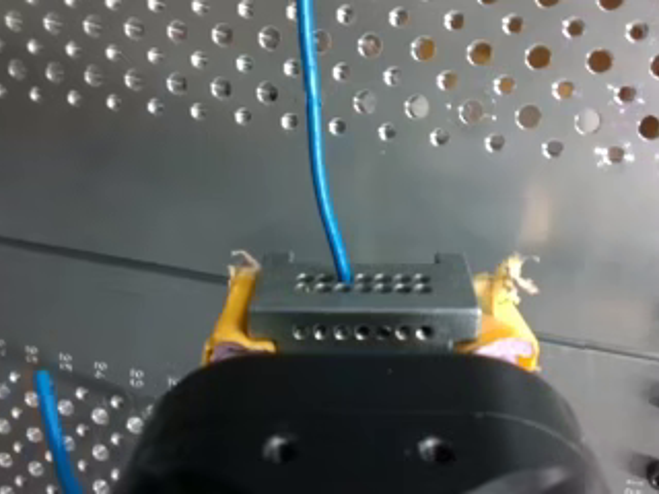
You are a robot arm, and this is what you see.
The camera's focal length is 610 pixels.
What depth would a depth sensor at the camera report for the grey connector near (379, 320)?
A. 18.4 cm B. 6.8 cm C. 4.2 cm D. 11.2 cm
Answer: D. 11.2 cm
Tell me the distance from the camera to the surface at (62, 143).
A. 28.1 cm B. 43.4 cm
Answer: A. 28.1 cm
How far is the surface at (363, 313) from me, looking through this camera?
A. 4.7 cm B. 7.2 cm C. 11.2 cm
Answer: C. 11.2 cm
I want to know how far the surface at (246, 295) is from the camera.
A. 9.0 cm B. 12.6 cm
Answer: B. 12.6 cm
